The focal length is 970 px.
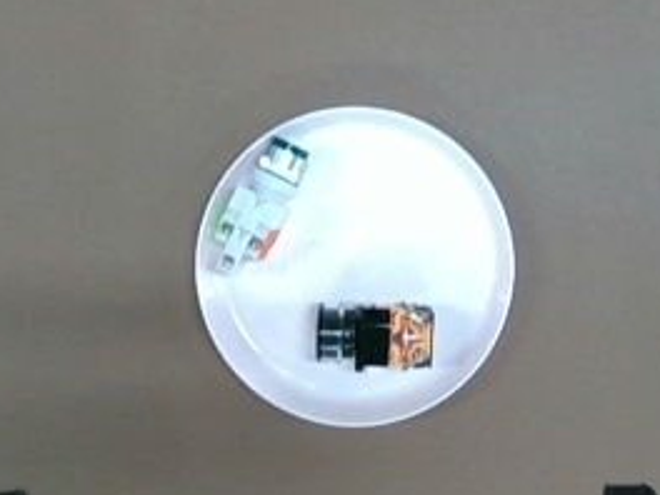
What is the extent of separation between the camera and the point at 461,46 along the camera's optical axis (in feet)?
1.872

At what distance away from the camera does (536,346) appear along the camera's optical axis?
0.577m

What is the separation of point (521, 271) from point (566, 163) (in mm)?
70

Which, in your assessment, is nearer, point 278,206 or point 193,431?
point 278,206

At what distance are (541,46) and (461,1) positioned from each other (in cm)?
5.5

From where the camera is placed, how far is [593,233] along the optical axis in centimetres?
57.2

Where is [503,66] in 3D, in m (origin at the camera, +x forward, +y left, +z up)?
(0.570, -0.104, 0.109)

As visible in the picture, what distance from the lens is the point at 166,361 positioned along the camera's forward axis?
0.592 m

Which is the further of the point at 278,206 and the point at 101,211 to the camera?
the point at 101,211

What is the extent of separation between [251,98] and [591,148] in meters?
0.206

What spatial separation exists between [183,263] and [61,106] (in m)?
0.121

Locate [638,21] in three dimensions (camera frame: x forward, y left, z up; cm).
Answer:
(56.3, -18.6, 13.6)

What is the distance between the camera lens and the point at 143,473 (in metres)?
0.596

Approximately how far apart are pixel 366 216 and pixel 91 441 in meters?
0.212

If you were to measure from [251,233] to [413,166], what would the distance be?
0.104m

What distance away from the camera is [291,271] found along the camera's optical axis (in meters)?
0.582

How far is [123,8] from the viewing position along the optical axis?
582mm

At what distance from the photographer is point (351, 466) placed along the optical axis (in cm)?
58.8

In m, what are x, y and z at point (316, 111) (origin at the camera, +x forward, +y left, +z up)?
(0.579, 0.008, 0.082)

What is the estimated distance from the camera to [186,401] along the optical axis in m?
0.592
